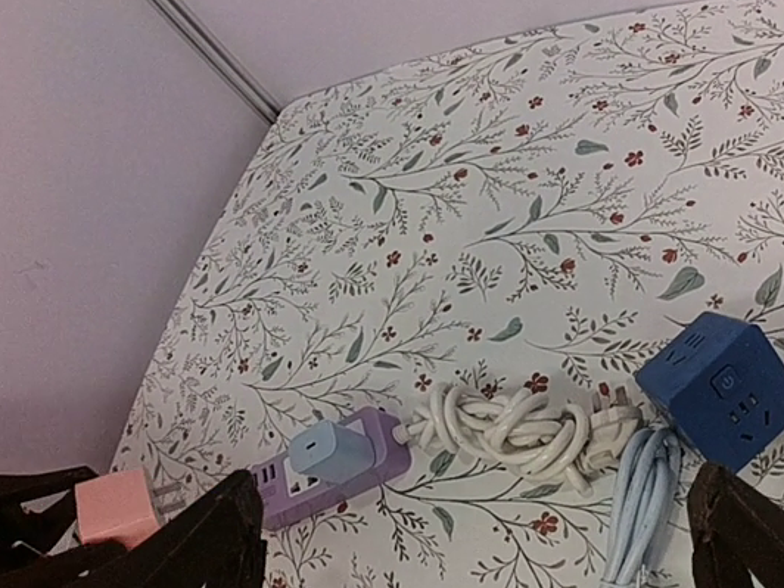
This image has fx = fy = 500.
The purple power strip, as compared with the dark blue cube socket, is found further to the left in the image.
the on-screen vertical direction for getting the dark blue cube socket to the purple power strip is down
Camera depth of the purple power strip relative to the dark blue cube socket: farther.
